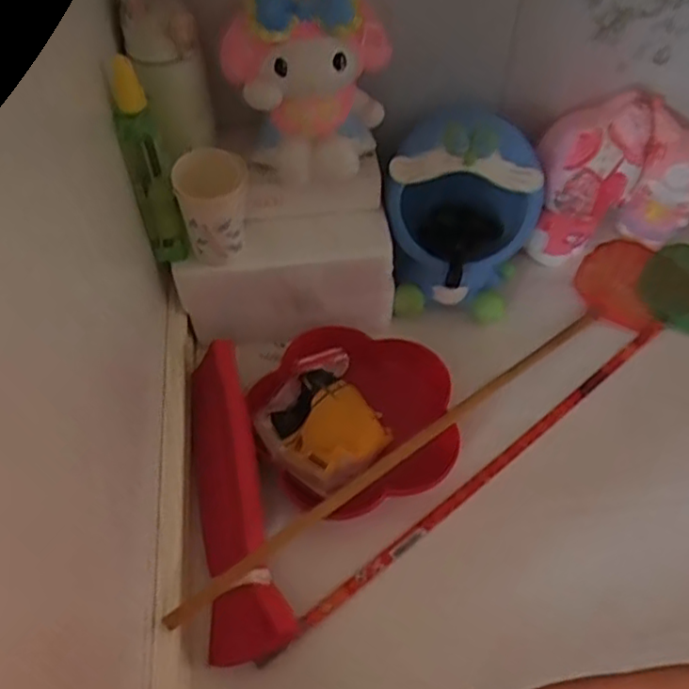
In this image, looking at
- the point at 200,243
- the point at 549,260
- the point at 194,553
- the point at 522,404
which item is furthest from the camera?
the point at 549,260

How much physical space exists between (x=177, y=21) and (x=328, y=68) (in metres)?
0.14

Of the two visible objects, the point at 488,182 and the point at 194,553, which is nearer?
the point at 194,553

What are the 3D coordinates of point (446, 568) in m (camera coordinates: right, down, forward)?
(0.097, 0.213, 0.642)

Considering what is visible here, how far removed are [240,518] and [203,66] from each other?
422mm

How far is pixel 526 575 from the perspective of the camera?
638mm

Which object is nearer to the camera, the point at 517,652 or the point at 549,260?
the point at 517,652

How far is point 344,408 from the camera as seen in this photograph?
661mm

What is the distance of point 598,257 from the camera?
0.86 meters

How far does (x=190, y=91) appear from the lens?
0.64 meters

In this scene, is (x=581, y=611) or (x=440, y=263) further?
(x=440, y=263)

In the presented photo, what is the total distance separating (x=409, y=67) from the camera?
0.84m

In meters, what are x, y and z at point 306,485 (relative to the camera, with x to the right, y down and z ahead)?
(-0.036, 0.131, 0.631)

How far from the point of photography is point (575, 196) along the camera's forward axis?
0.75 meters

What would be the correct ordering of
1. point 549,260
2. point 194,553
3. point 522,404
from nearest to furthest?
point 194,553 < point 522,404 < point 549,260

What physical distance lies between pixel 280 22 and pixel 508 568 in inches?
21.07

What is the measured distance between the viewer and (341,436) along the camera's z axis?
65.8cm

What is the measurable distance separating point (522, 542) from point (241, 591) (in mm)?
267

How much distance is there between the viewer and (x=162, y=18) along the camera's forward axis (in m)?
0.56

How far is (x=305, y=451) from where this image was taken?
651 millimetres

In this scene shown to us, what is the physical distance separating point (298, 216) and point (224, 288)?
0.11m

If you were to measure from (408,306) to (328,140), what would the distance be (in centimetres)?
21.1

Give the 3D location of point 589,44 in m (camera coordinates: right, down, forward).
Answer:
(0.265, -0.324, 0.733)
